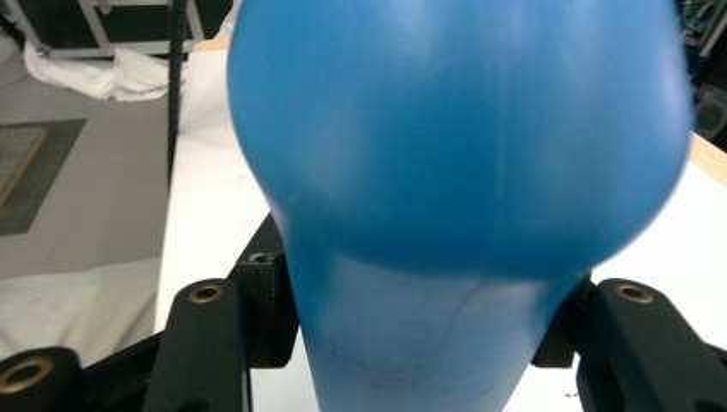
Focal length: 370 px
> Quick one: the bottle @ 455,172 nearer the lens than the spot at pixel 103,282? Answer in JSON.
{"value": true}
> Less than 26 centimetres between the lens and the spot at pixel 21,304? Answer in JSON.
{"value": false}
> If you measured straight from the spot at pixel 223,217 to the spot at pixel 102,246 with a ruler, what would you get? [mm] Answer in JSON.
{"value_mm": 1051}
